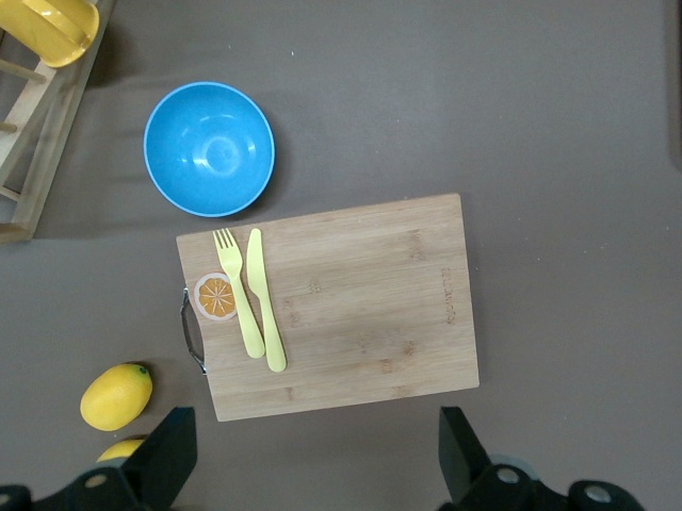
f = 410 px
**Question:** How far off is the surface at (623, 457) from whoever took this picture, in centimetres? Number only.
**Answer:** 53.1

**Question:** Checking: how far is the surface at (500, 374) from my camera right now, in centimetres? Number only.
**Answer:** 51.4

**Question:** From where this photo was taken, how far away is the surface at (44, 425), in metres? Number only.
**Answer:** 0.531

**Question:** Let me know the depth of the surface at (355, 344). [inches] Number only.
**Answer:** 19.5

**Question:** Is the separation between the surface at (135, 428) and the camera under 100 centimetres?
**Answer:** yes

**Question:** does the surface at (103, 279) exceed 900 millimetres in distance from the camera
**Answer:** no

